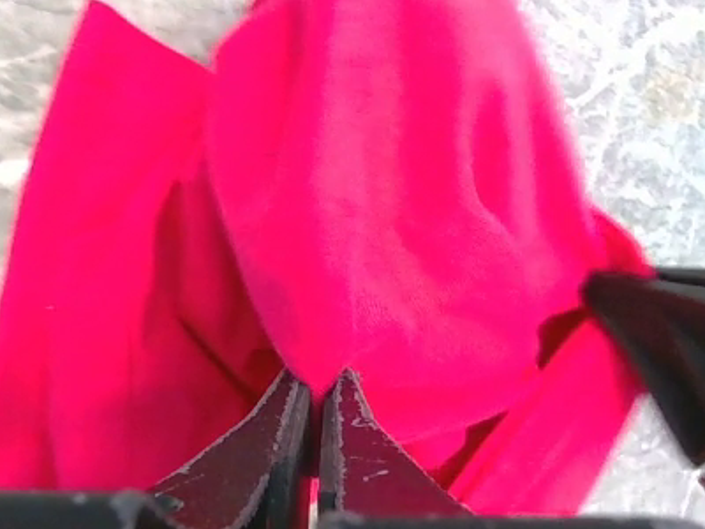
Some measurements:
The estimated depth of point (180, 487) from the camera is 3.2 inches.
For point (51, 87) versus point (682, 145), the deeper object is point (682, 145).
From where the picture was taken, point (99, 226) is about 8.6 inches away.
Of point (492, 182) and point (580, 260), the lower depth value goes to point (492, 182).
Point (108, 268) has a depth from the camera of 8.5 inches.
